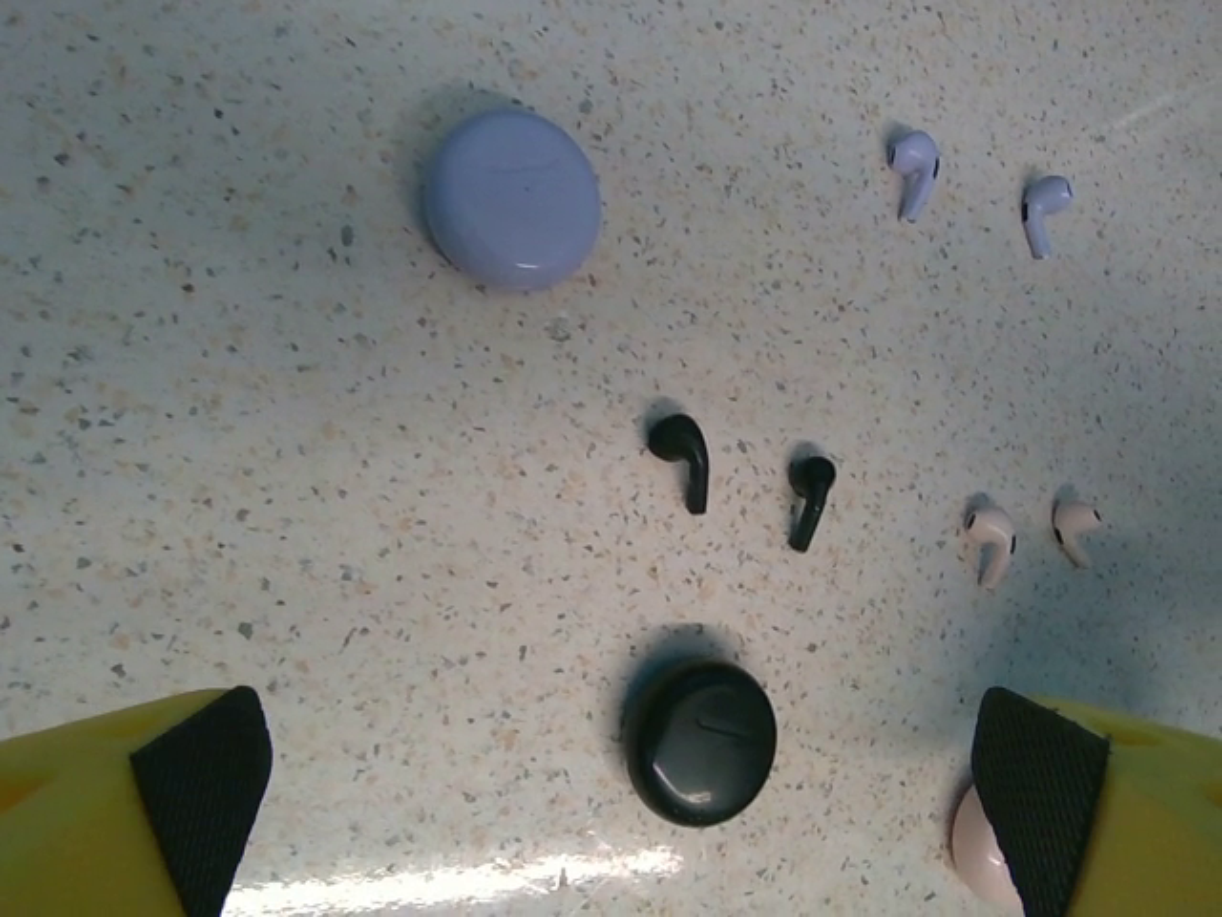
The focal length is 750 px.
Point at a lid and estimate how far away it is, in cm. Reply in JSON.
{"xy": [510, 190], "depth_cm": 19.7}
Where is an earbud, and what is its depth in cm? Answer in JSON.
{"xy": [1051, 195], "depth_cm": 30.2}
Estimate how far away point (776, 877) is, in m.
0.246
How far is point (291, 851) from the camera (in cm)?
18.6
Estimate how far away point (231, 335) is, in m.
0.186
